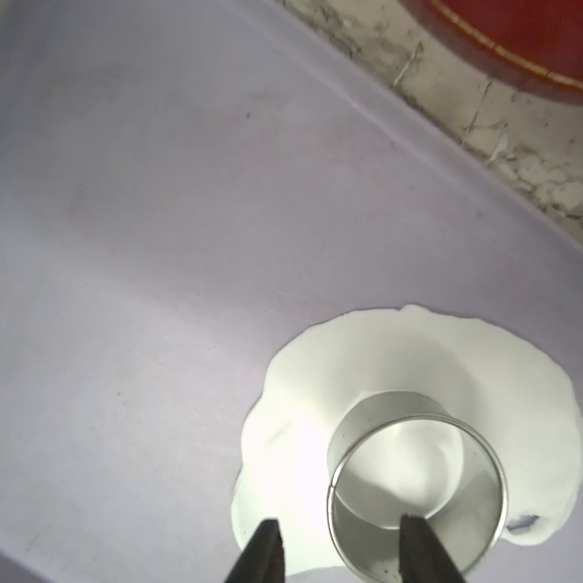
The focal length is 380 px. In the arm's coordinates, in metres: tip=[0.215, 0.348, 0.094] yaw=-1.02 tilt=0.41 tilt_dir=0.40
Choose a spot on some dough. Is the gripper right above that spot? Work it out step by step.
Dough: at (299, 403)
Going straight down, the gripper lands at: (324, 431)
Offset right in the image ≈ -0.012 m
Offset up in the image ≈ 0.013 m
Image right, in the arm's axes = (cos(yaw), sin(yaw)) = (cos(-1.02), sin(-1.02)) = (0.523, -0.852)
Image up, in the arm's axes = (-sin(yaw), cos(yaw)) = (0.852, 0.523)
Move = offset right × image right + offset up × image up = -0.012 × (0.523, -0.852) + 0.013 × (0.852, 0.523) = (0.005, 0.017) m
Goal = tip + move = (0.215, 0.348) + (0.005, 0.017) = (0.220, 0.365) m
Length of the move = √(0.005² + 0.017²) = 0.018 m
Lined up (within 0.02 m)? 0.018 < 0.02, so yes
